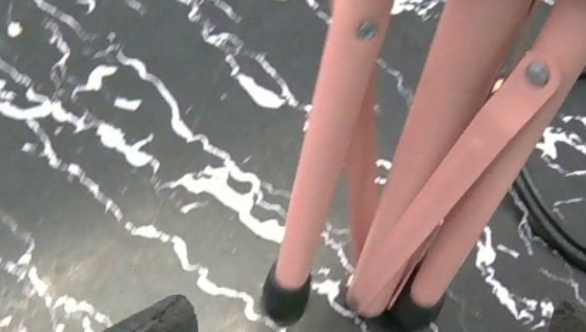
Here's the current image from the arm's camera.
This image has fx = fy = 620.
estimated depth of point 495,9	13.5 centimetres
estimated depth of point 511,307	28.0 centimetres
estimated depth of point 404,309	25.3 centimetres
